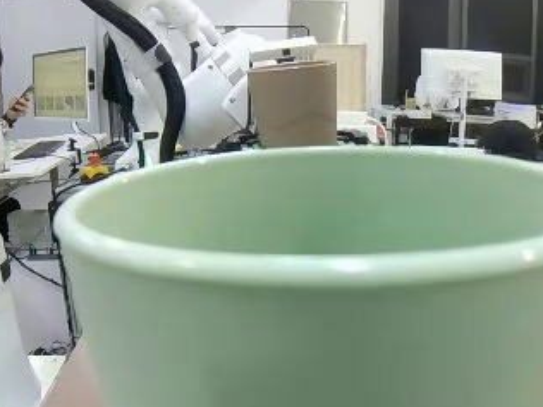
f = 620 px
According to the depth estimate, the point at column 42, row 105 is 3.29 m from the camera.
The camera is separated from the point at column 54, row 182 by 2.56 m.
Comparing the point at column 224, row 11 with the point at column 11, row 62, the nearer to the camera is the point at column 11, row 62.
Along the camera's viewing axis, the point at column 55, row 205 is 2.51 m out.
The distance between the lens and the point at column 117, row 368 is 0.07 m.
